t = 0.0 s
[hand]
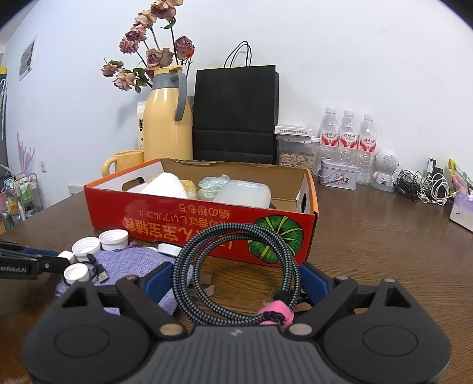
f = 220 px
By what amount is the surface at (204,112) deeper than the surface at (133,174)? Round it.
0.23 m
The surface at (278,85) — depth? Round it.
0.56 m
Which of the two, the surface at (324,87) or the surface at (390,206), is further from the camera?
the surface at (324,87)
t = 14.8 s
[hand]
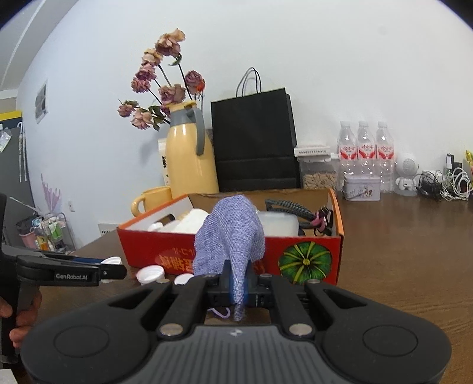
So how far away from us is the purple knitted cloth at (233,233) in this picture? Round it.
0.12 m
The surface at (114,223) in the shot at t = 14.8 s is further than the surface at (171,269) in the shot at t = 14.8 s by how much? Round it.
0.86 m
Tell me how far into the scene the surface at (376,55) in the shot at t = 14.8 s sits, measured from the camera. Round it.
0.47 m
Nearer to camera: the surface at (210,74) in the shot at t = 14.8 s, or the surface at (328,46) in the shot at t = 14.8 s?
the surface at (328,46) in the shot at t = 14.8 s
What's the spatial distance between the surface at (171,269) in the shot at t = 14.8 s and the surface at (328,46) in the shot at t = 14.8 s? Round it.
0.78 m
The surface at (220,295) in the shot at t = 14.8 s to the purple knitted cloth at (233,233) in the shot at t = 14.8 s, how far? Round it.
0.04 m
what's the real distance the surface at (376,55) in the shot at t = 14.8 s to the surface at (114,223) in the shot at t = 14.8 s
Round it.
1.47 m
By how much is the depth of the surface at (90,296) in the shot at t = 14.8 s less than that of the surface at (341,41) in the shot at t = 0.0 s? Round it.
0.23 m
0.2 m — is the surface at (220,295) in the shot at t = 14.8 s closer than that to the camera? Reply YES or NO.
YES
